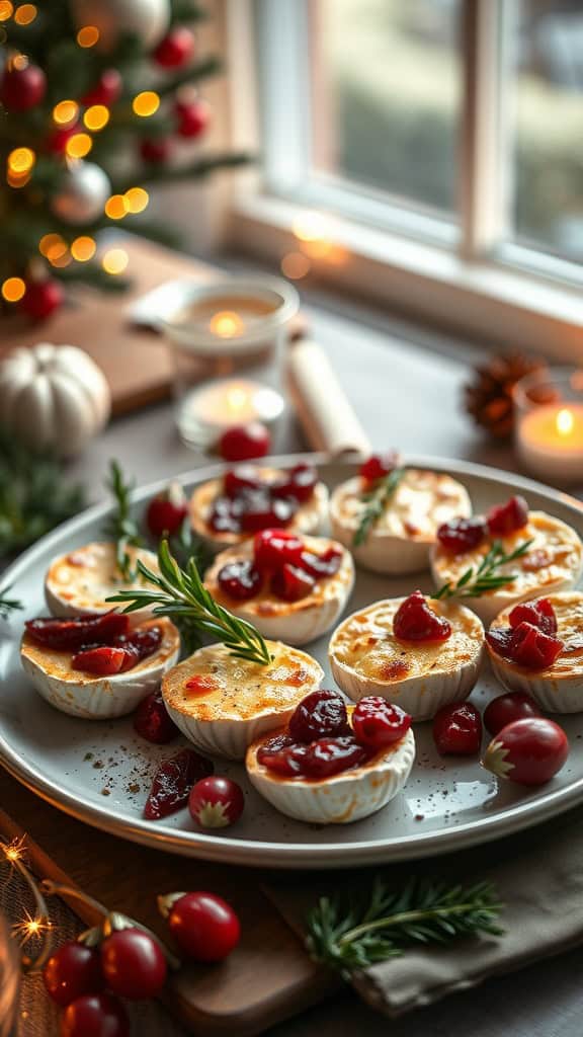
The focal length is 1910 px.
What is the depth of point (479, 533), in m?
0.771
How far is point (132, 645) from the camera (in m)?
0.726
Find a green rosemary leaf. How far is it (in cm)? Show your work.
Pixel: (377, 504)
Endpoints: (354, 546), (398, 468)
Size in the image = √((398 - 354)² + (546 - 468)²) = 90 px
Physical size ≈ 3.8 cm
Distance = focal length × physical size / size in the image = 1910 × 3.8 / 90 = 80.6 cm
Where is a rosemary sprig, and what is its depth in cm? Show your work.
Pixel: (398, 921)
Endpoints: (306, 940), (499, 902)
Size in the image = √((499 - 306)² + (940 - 902)²) = 197 px
Physical size ≈ 6.5 cm
Distance = focal length × physical size / size in the image = 1910 × 6.5 / 197 = 63.0 cm
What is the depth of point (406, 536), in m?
0.786
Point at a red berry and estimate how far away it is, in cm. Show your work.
Pixel: (527, 750)
Endpoints: (483, 764), (568, 740)
Size in the image = √((568 - 483)² + (764 - 740)²) = 88 px
Physical size ≈ 3.0 cm
Distance = focal length × physical size / size in the image = 1910 × 3.0 / 88 = 65.1 cm
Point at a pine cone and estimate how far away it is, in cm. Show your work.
Pixel: (498, 391)
Endpoints: (482, 425), (516, 352)
Size in the image = √((516 - 482)² + (425 - 352)²) = 81 px
Physical size ≈ 3.9 cm
Distance = focal length × physical size / size in the image = 1910 × 3.9 / 81 = 92.0 cm
